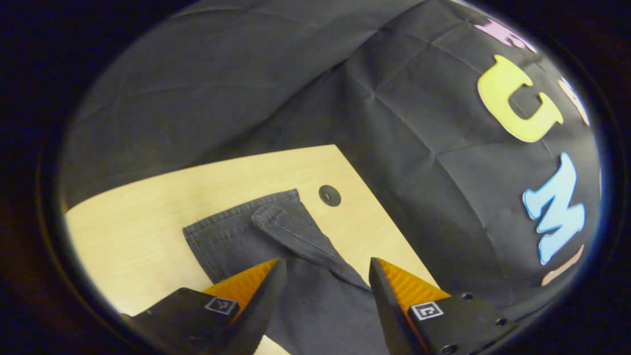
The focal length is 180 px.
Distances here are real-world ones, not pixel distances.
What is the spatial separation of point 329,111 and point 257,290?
0.974 metres

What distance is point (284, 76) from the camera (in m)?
0.777

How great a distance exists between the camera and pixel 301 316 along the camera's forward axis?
185 millimetres

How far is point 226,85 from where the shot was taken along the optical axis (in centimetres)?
62.2

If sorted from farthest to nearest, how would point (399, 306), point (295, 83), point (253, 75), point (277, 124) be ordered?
point (277, 124) > point (295, 83) > point (253, 75) > point (399, 306)

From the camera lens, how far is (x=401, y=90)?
58.7 centimetres

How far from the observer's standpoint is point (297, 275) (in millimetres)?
243

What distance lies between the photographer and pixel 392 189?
63.6cm

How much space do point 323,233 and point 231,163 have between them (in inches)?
9.80

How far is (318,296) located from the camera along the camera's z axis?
22.2 cm

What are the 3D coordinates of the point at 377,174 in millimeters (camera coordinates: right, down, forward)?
(250, -14, 691)

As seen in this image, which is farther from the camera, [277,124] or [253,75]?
[277,124]

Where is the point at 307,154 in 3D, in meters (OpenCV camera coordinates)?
(-0.022, -0.071, 0.490)

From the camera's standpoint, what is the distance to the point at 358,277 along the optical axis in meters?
0.278

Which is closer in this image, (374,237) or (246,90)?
(374,237)

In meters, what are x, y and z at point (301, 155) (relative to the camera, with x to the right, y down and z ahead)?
(-0.037, -0.067, 0.475)

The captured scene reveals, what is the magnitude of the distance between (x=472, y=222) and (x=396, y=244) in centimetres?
28.8

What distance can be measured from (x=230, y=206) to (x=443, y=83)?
0.757 metres

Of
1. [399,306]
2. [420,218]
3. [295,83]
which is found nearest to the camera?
[399,306]

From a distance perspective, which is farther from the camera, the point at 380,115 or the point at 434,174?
the point at 380,115

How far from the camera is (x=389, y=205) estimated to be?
0.646 m

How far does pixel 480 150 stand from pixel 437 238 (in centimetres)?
37.3

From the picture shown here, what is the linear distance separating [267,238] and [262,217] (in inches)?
1.59
